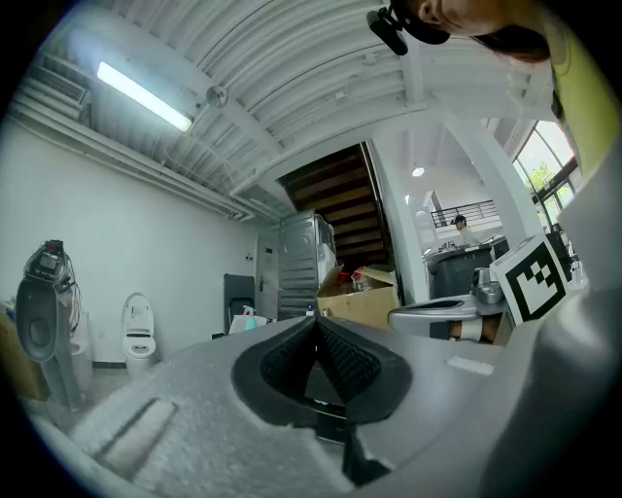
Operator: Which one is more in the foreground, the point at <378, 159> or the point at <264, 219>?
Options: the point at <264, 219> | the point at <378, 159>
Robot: the point at <378, 159>
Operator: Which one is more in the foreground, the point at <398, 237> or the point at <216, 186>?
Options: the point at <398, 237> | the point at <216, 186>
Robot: the point at <398, 237>
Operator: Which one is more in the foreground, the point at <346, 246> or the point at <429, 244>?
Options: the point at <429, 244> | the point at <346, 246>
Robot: the point at <429, 244>
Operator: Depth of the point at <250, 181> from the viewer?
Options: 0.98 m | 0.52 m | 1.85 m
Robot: 1.85 m
